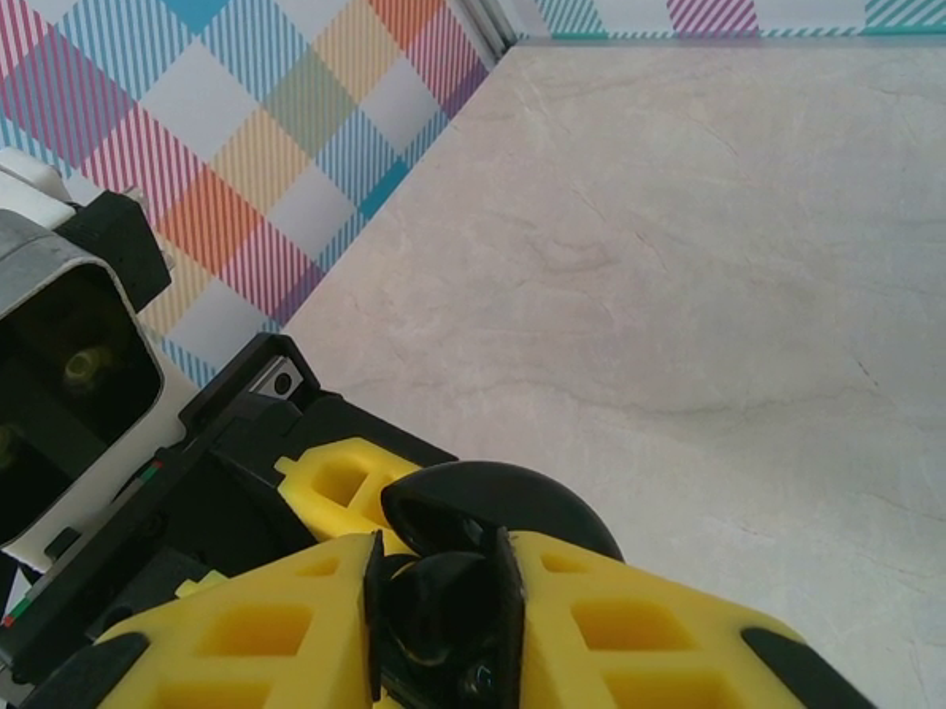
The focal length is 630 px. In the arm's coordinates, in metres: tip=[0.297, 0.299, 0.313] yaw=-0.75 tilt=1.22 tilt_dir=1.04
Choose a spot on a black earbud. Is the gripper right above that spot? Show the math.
Black earbud: pixel (442, 622)
Where the gripper would land: (450, 571)
Gap right in the image ≈ -0.002 m
Gap up in the image ≈ -0.008 m
Image right, in the arm's axes = (cos(yaw), sin(yaw)) = (cos(-0.75), sin(-0.75)) = (0.732, -0.682)
Image up, in the arm's axes = (-sin(yaw), cos(yaw)) = (0.682, 0.732)
Move = gap right × image right + gap up × image up = -0.002 × (0.732, -0.682) + (-0.008) × (0.682, 0.732) = (-0.007, -0.004) m
New position = tip + move = (0.297, 0.299) + (-0.007, -0.004) = (0.290, 0.295) m
Length of the move = √((-0.007)² + (-0.004)²) = 0.008 m
Lined up (within 0.02 m)? 0.008 < 0.02, so yes
